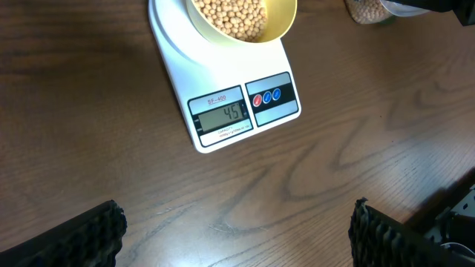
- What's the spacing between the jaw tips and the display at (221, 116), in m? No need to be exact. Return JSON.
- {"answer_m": 0.19}
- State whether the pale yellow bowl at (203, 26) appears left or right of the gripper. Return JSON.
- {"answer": "left"}
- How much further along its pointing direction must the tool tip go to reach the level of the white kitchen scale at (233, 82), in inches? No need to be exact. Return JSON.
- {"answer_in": 8}
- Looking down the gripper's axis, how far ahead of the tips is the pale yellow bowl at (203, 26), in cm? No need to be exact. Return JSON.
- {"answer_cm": 17}
